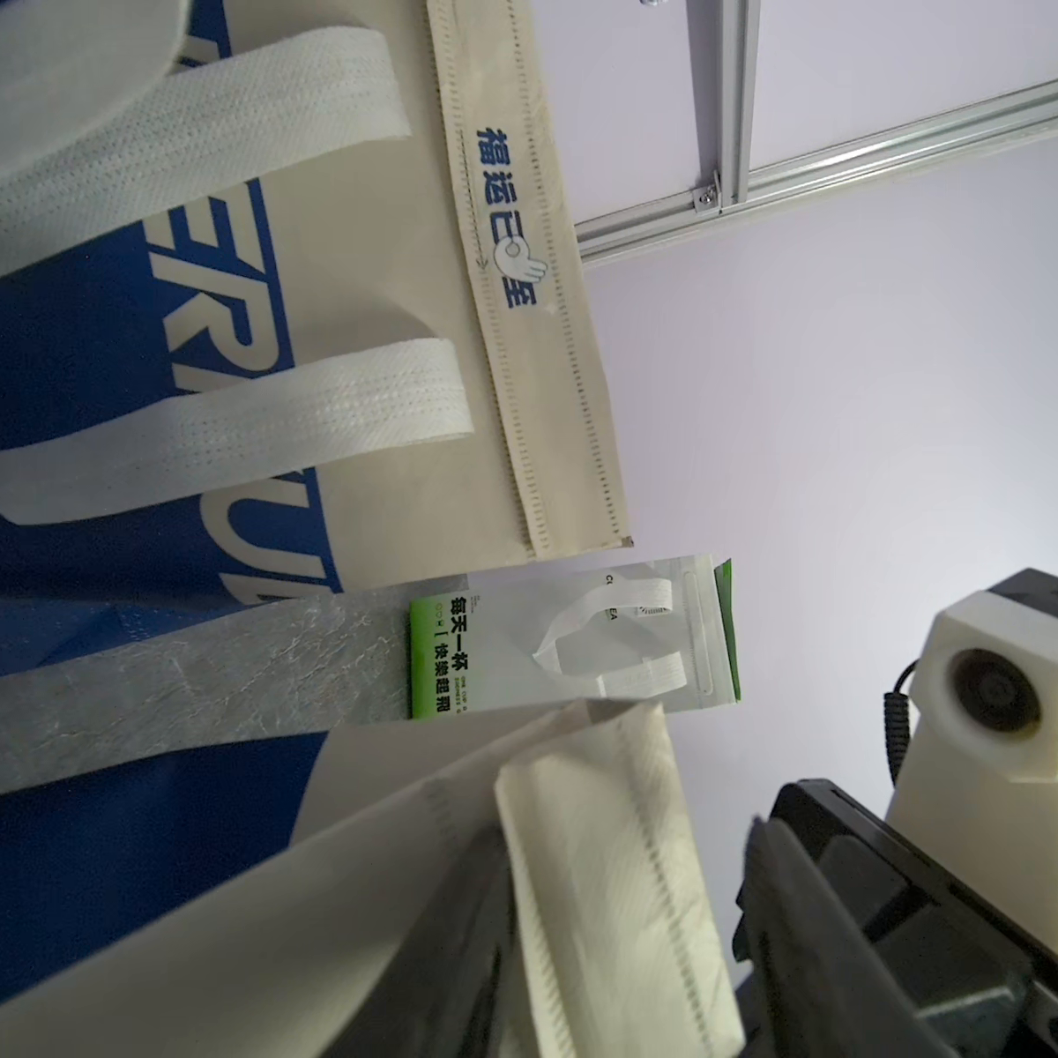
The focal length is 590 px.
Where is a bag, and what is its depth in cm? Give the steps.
Pixel: (626, 633)
Endpoints: (412, 653), (732, 629)
Apparent size = sqrt((732 - 412)**2 + (653 - 629)**2) = 321 px
True size ~ 26.9 cm
Depth = focal length * true size / apparent size = 590 * 26.9 / 321 = 49.4 cm
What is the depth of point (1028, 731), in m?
0.120
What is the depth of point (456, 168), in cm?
17.6
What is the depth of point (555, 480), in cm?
18.2
